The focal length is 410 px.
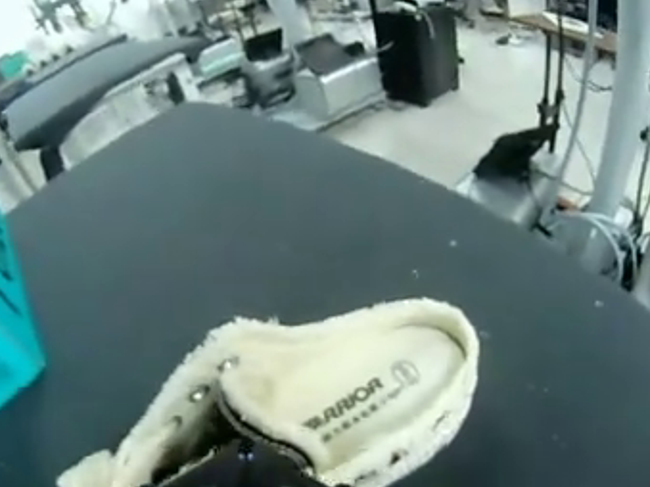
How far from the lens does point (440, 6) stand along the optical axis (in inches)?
74.20

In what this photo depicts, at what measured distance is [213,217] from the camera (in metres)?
0.38

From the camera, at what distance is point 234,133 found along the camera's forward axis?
0.52m

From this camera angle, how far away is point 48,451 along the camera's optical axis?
211 millimetres

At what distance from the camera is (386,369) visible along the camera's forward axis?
0.673 ft

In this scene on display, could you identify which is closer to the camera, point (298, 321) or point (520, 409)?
point (520, 409)

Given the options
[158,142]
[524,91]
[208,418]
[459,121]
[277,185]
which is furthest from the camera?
[524,91]

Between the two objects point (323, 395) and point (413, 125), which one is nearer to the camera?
point (323, 395)

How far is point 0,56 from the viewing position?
3.28 meters

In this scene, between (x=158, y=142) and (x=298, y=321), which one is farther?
(x=158, y=142)

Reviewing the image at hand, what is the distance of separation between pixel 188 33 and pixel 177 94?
255.8cm

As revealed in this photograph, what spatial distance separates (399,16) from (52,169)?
1750 mm

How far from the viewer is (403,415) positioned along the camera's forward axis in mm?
181

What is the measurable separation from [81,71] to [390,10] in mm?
1523

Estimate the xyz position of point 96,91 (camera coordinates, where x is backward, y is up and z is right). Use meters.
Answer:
(-1.027, 0.491, -0.653)

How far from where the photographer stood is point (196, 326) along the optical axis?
284 mm

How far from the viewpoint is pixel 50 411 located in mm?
237

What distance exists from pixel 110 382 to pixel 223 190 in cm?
23.0

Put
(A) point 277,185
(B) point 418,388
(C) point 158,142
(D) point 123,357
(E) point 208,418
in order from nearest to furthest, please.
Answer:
(E) point 208,418, (B) point 418,388, (D) point 123,357, (A) point 277,185, (C) point 158,142

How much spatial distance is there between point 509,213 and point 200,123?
2.507ft

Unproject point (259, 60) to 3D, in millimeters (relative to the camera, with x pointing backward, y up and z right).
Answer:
(-2190, 1081, -330)

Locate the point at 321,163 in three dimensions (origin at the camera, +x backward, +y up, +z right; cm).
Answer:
(-42.5, 8.4, -0.2)

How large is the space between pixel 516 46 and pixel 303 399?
3788mm
